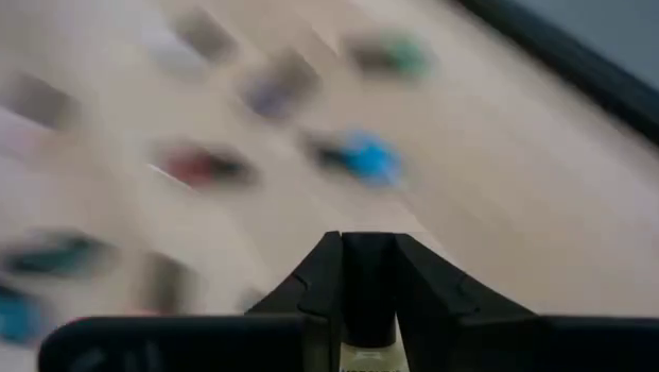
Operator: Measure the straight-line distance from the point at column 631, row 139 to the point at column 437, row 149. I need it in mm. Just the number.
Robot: 130
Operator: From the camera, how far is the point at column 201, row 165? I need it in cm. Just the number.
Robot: 24.9
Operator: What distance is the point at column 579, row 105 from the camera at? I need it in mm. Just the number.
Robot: 245
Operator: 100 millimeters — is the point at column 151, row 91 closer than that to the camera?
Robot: No
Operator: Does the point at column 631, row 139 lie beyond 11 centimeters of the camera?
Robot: Yes
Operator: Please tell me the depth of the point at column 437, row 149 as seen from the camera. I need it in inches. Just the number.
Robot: 9.4
